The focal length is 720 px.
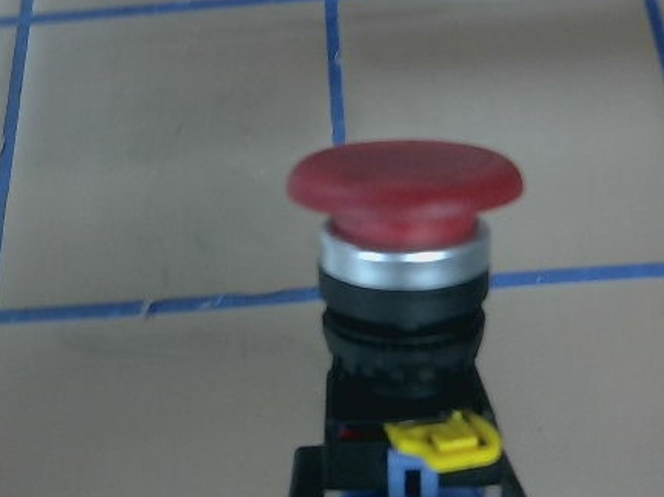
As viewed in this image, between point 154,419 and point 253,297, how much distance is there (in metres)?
0.096

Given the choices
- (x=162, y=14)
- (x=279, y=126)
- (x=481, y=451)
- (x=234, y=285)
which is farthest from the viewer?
(x=162, y=14)

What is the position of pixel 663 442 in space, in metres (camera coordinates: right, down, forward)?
(0.196, 0.115, 0.424)

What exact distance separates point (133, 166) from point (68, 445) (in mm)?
189

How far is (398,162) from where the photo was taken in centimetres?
12.4

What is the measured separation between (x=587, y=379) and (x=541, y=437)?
0.046 meters

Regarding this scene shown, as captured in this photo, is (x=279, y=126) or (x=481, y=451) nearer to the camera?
(x=481, y=451)

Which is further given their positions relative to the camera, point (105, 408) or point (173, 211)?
point (173, 211)

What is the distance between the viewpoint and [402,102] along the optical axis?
511mm

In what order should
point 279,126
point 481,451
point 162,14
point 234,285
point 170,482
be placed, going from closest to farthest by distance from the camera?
point 481,451, point 170,482, point 234,285, point 279,126, point 162,14

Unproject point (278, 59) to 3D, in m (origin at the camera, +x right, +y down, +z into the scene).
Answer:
(-0.040, -0.140, 0.530)

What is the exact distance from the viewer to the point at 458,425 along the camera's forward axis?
120 mm

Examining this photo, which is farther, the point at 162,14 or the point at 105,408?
the point at 162,14

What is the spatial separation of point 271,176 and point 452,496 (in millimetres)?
394

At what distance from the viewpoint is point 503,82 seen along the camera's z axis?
0.512 m

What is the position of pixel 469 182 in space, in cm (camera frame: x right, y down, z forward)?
(2.2, -1.1, 11.7)

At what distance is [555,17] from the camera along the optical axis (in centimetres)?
52.7

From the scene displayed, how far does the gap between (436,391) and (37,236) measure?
0.433 meters

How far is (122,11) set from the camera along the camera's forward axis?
55.4cm

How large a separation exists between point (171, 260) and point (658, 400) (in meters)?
0.319

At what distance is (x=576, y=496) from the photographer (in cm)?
41.7

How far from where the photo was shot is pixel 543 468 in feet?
1.389

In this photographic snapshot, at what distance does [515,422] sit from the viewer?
17.06 inches
